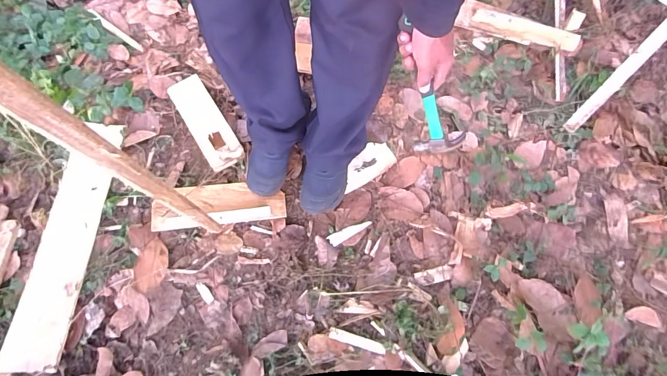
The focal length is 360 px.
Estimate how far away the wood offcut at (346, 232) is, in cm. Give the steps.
Endpoints: (331, 245), (371, 221)
Actual size: about 11.3 cm
Size in pixels = sqrt((371 - 331)^2 + (245 - 221)^2) = 47 px
Depth = focal length * actual size / size in pixels = 360 * 11.3 / 47 = 86.6 cm
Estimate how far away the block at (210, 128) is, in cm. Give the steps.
Endpoints: (181, 80), (231, 165)
Actual size: about 26.5 cm
Size in pixels = sqrt((231 - 181)^2 + (165 - 80)^2) = 99 px
Depth = focal length * actual size / size in pixels = 360 * 26.5 / 99 = 96.4 cm
